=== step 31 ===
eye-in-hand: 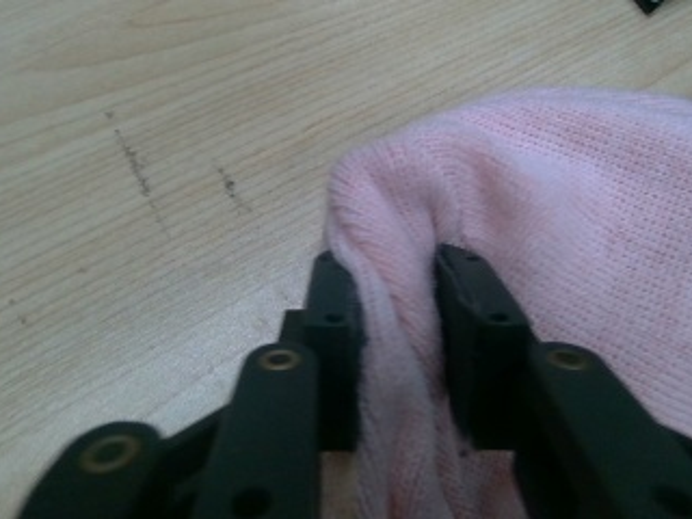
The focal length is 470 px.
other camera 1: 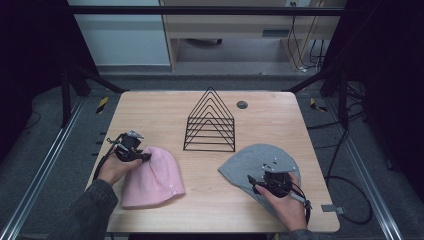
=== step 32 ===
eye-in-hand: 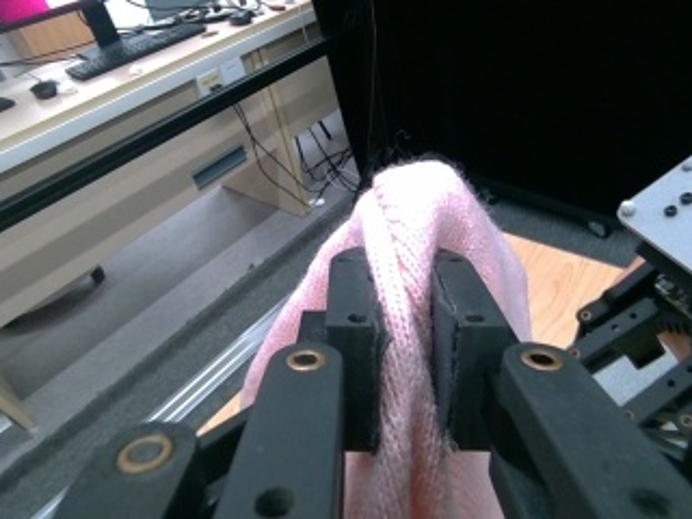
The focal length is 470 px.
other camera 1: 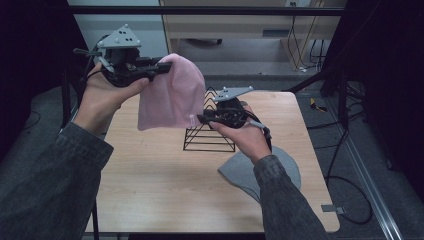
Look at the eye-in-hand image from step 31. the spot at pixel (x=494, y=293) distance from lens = 8.4 centimetres
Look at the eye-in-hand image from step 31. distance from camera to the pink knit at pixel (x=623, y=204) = 11.0 centimetres
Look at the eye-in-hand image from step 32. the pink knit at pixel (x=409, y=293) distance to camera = 9.1 centimetres
